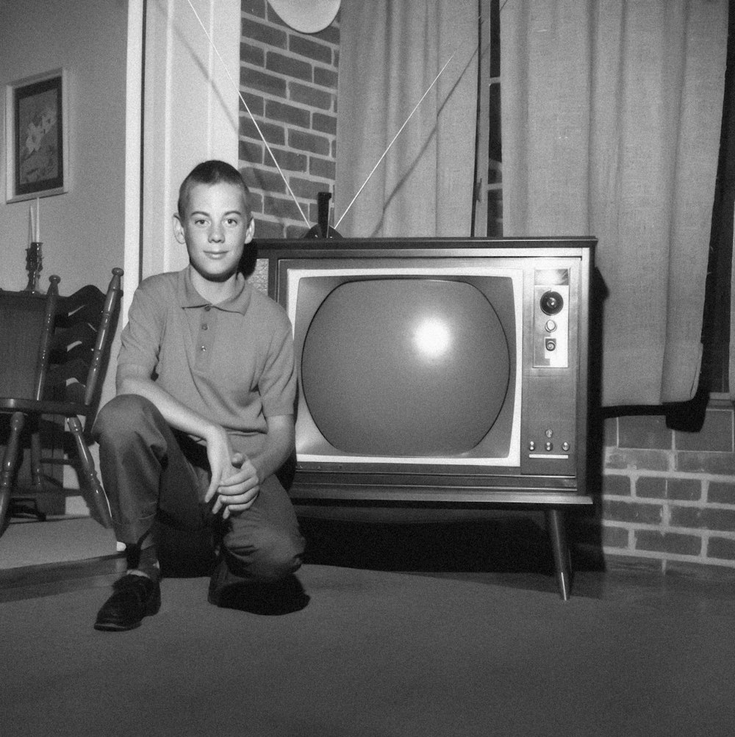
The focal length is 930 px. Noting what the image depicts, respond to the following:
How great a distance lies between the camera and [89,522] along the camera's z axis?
293cm

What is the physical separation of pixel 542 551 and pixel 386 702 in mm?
1191

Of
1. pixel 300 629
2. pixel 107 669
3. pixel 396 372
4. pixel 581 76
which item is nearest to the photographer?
pixel 107 669

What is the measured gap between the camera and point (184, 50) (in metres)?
2.22

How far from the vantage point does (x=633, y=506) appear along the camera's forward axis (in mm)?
2105

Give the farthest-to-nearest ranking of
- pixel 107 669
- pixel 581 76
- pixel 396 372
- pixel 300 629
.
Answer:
1. pixel 581 76
2. pixel 396 372
3. pixel 300 629
4. pixel 107 669

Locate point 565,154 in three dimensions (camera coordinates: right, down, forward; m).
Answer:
(0.44, -0.48, 2.06)

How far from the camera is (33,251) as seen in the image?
3.21 metres

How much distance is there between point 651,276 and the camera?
197 centimetres

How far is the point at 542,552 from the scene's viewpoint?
87.1 inches

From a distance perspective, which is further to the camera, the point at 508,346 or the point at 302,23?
the point at 302,23

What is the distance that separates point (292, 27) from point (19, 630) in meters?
1.59

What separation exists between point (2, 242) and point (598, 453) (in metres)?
2.46

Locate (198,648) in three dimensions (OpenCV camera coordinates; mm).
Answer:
(-240, 398, 1319)

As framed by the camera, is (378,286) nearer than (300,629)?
No

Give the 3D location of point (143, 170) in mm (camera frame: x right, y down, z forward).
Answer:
(-536, -475, 2223)

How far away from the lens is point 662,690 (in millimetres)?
1173

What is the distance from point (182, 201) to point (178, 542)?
858 mm

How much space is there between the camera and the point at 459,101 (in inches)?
87.7

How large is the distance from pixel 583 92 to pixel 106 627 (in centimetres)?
148

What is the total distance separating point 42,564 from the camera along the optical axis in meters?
2.01

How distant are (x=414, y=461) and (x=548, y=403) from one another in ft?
0.85
